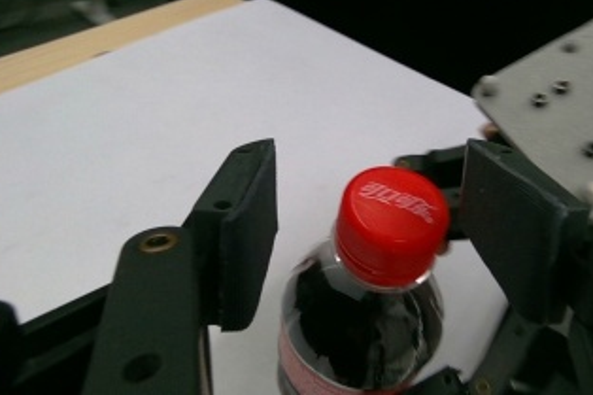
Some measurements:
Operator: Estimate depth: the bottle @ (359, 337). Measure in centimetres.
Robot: Its depth is about 13.9 centimetres.
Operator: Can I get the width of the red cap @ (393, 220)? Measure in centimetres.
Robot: My estimate is 3.1 centimetres.
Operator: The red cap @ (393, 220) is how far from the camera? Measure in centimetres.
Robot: About 12.0 centimetres from the camera.
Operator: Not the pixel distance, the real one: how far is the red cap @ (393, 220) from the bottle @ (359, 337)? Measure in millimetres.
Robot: 48 millimetres or so.
